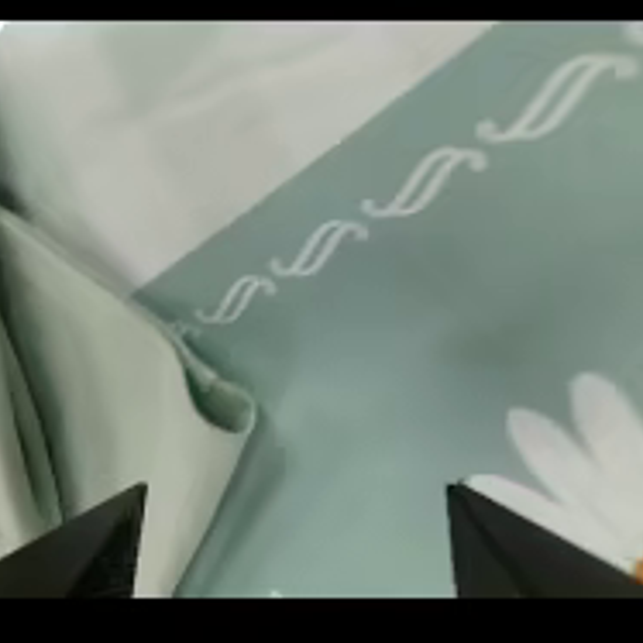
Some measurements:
What depth does the camera see the point at 111,42 at?
(A) 9.3 inches (B) 3.7 inches (C) 14.9 inches (D) 5.8 inches
Answer:
(A)
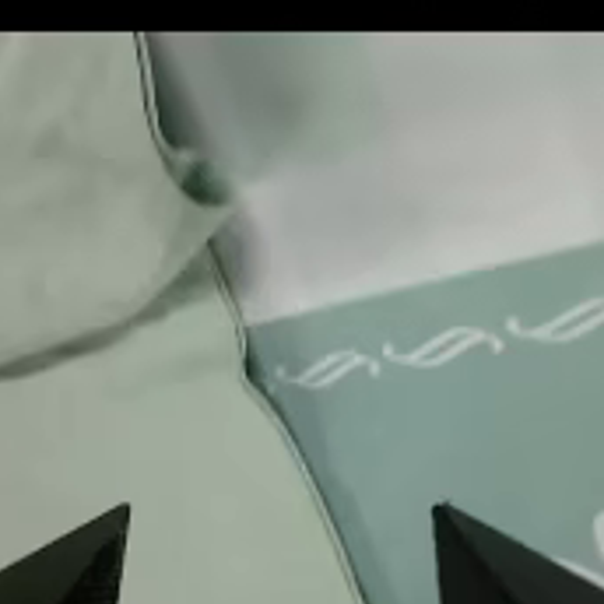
What depth does the camera see the point at 261,219 at?
(A) 18.9 inches (B) 9.5 inches
Answer:
(B)
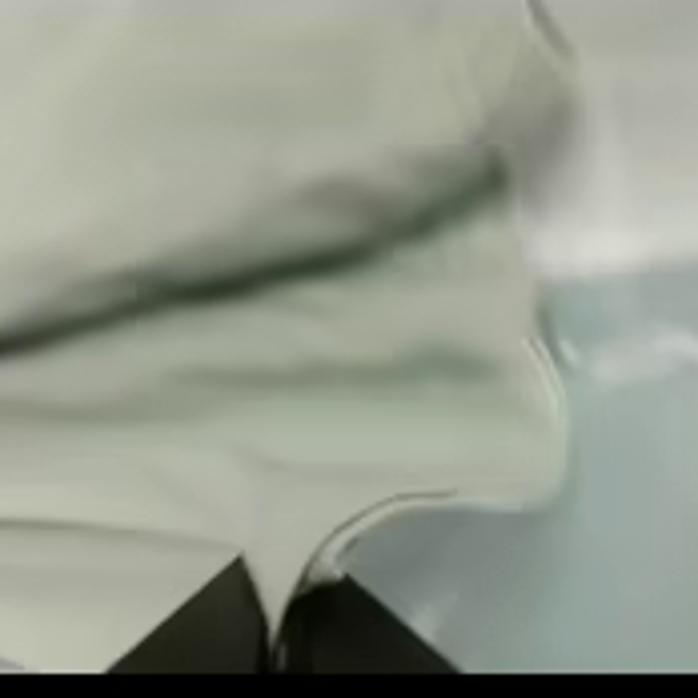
What depth does the camera see the point at 346,587 at?
(A) 3.7 inches (B) 6.5 inches (C) 11.4 inches
Answer:
(B)
